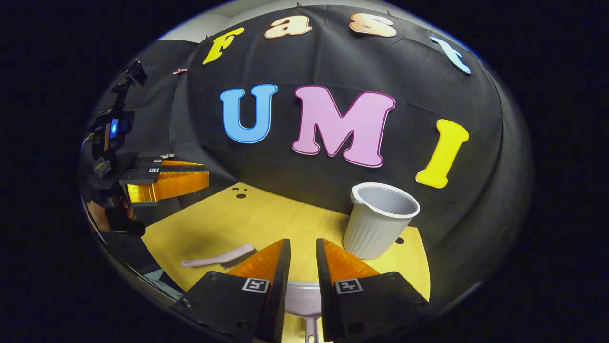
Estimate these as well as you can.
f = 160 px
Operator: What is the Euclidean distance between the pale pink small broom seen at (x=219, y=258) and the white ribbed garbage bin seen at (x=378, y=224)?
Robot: about 45.4 centimetres
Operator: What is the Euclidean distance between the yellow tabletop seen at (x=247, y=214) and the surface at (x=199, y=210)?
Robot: about 24.6 centimetres
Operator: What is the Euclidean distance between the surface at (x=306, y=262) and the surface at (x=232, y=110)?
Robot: about 75.2 centimetres
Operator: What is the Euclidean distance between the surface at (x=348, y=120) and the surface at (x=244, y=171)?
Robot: about 58.7 centimetres
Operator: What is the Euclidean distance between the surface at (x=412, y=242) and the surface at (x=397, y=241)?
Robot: about 7.6 centimetres
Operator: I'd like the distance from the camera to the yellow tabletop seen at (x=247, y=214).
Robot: about 59.7 centimetres
